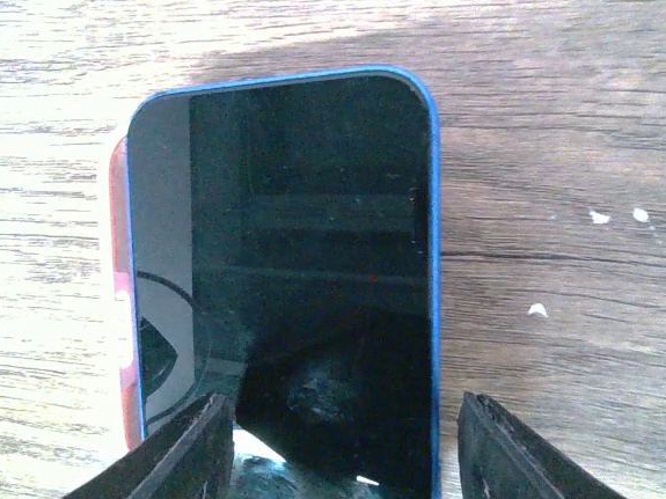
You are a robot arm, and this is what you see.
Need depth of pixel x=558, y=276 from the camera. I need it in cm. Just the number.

10.3

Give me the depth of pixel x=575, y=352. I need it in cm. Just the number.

10.3

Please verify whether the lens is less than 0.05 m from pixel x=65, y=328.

No.

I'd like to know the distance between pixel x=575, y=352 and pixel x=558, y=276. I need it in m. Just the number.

0.018

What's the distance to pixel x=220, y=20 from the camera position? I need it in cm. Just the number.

11.9

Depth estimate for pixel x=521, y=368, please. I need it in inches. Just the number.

4.1

